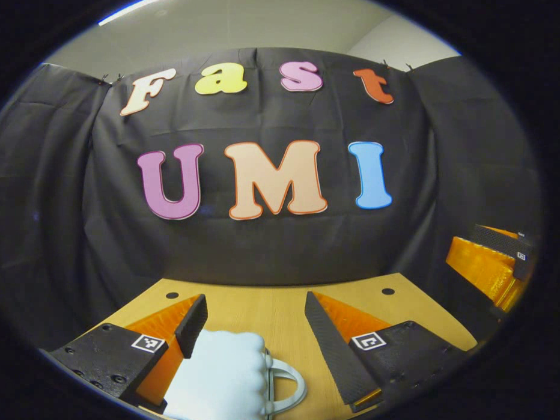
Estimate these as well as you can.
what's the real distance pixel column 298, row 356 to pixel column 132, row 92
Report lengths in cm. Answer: 131.8 centimeters.
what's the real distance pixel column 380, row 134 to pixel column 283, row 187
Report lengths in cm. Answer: 48.1 centimeters.
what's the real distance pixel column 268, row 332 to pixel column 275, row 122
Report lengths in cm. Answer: 76.8 centimeters.
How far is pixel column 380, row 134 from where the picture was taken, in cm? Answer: 65.9 centimeters.
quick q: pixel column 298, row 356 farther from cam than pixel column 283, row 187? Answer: No.
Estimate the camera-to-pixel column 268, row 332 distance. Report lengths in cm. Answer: 43.8 centimeters.
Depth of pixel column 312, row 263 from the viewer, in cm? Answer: 70.8 centimeters.
